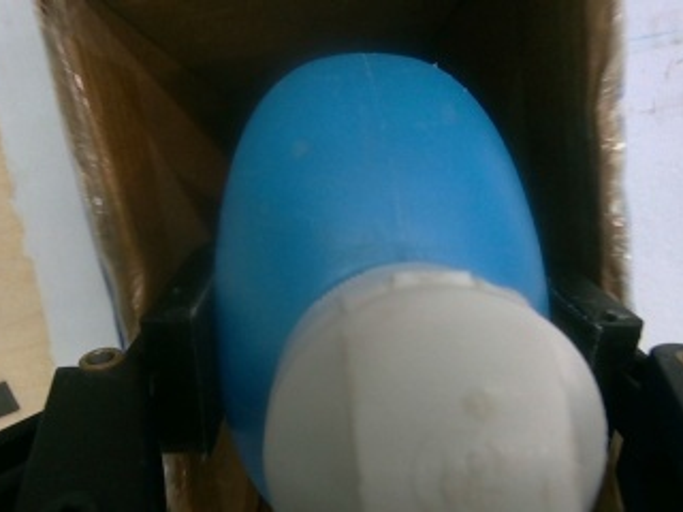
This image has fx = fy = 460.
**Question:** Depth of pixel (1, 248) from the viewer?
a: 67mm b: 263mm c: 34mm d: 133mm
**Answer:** b

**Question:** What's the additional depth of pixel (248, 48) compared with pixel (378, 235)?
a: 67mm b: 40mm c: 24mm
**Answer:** a

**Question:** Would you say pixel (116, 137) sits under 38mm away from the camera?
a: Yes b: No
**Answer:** b

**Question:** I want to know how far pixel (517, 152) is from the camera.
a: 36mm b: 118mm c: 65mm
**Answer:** b

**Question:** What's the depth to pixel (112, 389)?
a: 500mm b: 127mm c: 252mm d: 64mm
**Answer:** d

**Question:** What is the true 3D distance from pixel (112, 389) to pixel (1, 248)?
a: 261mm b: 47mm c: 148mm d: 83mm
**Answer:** a

